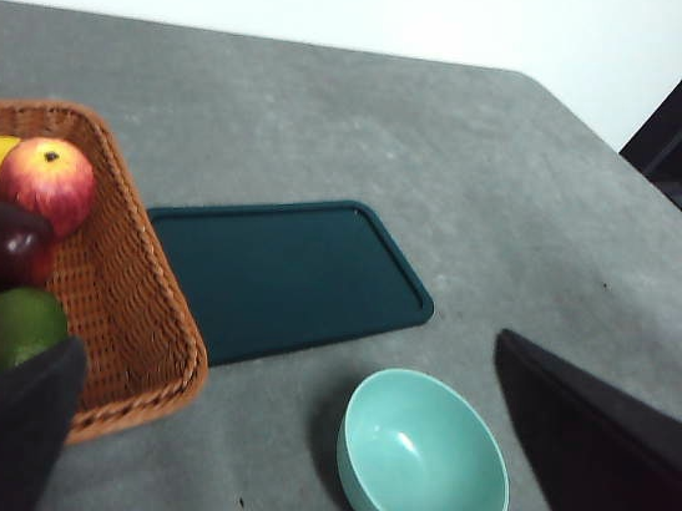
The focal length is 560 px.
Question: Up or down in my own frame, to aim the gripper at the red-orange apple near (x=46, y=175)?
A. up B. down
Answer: B

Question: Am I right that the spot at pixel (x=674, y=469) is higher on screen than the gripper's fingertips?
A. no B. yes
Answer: A

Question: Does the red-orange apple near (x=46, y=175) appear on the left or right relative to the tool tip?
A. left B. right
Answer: A

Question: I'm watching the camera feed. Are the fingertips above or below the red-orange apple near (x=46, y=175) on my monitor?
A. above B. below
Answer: B

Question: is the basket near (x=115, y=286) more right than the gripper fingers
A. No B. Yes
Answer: A

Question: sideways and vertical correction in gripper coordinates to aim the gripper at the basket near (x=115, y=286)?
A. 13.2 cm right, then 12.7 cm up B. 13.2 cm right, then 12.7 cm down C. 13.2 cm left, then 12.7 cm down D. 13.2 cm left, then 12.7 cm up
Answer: C

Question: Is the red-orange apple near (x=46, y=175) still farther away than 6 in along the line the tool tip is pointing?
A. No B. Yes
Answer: B

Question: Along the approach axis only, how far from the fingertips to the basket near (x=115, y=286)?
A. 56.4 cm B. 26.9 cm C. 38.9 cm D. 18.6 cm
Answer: B

